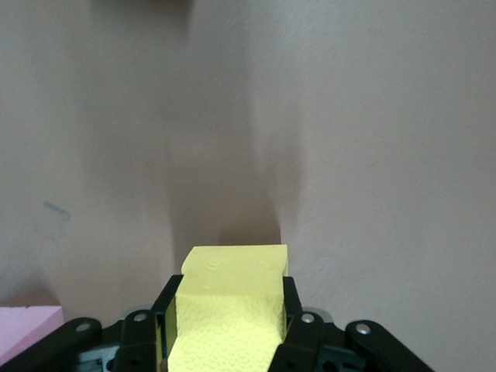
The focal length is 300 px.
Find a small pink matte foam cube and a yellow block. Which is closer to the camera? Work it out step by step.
Small pink matte foam cube: pixel (25, 325), depth ≈ 19.4 cm
Yellow block: pixel (229, 294), depth ≈ 12.9 cm
Compare the depths: 12.9 < 19.4
Closer to the camera: yellow block
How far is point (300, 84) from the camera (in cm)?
19.0
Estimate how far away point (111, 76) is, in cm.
19.3
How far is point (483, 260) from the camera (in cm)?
20.0
